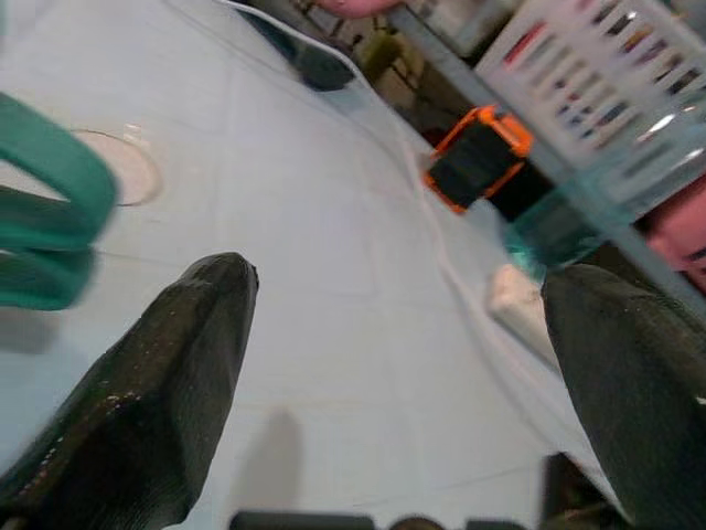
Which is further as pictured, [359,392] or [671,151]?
[671,151]

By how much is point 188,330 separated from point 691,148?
0.446m

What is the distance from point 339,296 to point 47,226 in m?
0.171

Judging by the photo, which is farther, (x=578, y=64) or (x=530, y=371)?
(x=578, y=64)

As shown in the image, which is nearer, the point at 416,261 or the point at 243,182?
the point at 243,182

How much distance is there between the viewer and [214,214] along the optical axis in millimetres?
229

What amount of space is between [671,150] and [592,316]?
38.6 centimetres

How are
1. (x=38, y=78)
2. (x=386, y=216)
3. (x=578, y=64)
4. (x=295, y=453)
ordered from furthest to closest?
(x=578, y=64) → (x=386, y=216) → (x=38, y=78) → (x=295, y=453)

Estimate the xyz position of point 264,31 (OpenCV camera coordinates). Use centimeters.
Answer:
(-8.1, -21.3, 41.5)

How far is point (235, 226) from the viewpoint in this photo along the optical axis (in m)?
0.233

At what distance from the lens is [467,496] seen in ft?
0.717

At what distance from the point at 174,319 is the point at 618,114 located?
18.86 inches

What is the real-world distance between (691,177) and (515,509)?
0.320m

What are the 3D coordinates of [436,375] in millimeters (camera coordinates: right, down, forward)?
(51, 69, 261)

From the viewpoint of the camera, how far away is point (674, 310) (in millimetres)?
72

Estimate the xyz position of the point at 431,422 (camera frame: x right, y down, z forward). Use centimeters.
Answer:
(4.3, 8.7, 23.5)

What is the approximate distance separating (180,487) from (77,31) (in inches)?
11.18

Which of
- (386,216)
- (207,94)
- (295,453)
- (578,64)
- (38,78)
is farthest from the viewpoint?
(578,64)

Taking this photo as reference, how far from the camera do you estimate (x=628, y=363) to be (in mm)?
71

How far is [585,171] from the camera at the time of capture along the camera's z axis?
413 millimetres

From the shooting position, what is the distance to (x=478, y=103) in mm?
472

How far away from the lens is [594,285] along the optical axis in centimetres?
8.4

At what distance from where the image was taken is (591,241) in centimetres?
41.1
